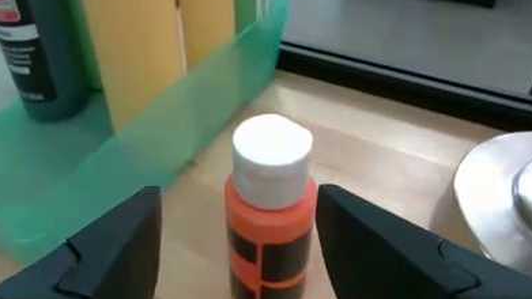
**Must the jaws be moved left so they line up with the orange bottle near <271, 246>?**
no

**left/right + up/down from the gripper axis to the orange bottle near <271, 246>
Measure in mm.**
right by 12 millimetres, then down by 38 millimetres

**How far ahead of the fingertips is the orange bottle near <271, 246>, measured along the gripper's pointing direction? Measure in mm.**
approx. 38 millimetres

